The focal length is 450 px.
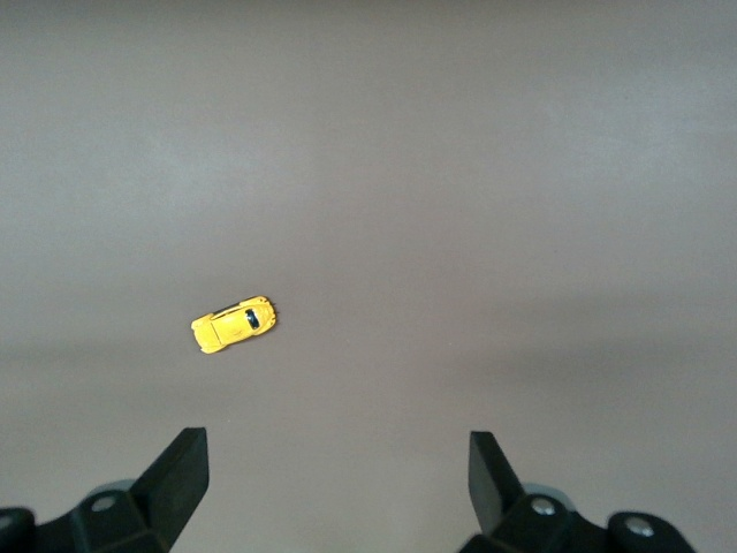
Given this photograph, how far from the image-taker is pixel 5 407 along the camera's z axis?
60.2 cm

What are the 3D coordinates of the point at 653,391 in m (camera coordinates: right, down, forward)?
(0.365, 0.146, 0.571)

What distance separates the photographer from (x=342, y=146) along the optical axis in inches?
21.25

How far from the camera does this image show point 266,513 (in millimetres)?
614

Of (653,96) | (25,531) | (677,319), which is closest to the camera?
(25,531)

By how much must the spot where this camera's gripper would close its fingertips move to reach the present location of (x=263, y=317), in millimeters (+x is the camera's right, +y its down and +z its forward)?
(-122, -12, 382)

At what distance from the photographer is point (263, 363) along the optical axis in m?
0.583

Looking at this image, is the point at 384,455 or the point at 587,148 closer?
the point at 587,148

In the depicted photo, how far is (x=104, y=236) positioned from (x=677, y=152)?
2.347 feet

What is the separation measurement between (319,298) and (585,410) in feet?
1.231

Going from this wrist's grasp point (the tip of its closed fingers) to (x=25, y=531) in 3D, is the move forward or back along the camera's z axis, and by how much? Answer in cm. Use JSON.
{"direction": "back", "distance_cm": 6.6}

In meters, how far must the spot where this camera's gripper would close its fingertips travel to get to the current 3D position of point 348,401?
0.436

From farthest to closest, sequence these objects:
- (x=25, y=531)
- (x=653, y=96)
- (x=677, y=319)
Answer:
(x=677, y=319), (x=653, y=96), (x=25, y=531)

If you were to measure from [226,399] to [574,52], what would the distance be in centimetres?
61.0

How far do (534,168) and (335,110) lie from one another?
250mm

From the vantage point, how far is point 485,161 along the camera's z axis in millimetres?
537

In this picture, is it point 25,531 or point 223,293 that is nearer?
point 25,531

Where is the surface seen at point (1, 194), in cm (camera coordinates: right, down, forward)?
(-46.9, -10.7, 56.0)

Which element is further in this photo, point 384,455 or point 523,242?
point 384,455

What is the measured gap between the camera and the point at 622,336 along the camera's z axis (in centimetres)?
56.3

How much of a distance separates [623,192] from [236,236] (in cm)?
47.9

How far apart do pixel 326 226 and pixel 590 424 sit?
1.406ft

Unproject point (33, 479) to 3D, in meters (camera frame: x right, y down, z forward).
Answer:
(-0.471, 0.281, 0.616)

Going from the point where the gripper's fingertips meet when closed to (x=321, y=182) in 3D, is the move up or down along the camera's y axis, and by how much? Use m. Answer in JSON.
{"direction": "up", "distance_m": 0.177}

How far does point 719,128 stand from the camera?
52.3 centimetres

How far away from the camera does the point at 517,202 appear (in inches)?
21.37

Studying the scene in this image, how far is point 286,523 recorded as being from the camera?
2.019 feet
